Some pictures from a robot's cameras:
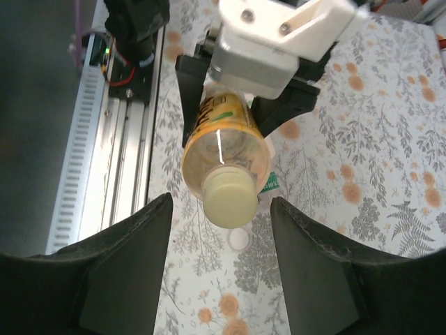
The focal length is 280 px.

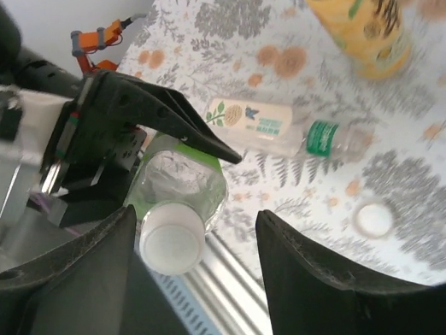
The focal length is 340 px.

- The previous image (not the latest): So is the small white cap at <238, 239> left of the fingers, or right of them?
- right
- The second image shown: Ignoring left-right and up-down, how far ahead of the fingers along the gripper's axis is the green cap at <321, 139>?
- 18.5 cm
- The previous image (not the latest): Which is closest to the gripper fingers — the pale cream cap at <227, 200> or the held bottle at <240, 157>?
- the pale cream cap
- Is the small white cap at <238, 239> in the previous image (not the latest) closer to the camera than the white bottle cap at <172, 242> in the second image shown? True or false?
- false
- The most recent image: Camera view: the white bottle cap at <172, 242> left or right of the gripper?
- left
